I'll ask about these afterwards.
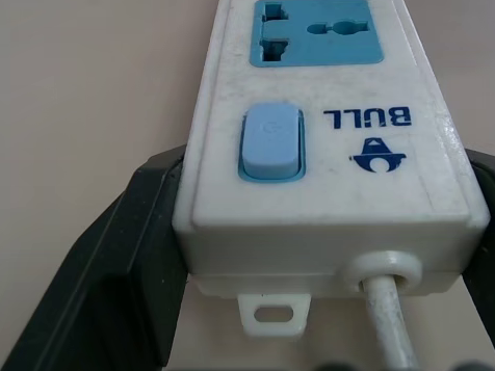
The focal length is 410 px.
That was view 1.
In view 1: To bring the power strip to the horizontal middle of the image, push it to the left.
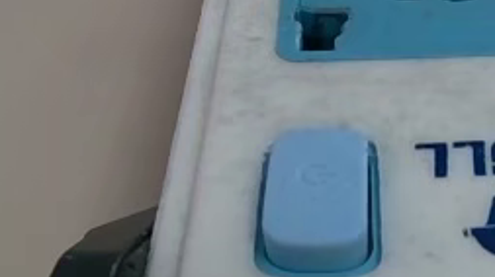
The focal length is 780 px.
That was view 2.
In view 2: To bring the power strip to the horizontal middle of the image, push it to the left.
